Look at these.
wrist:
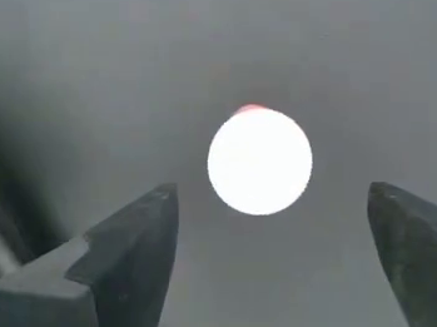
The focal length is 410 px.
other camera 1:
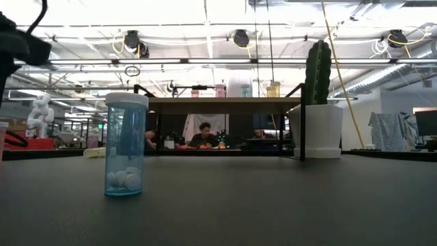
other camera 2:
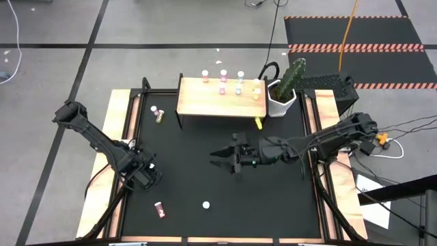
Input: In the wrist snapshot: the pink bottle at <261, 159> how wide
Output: 2.7 cm.
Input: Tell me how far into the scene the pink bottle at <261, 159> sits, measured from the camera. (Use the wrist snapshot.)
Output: 10.3 cm.
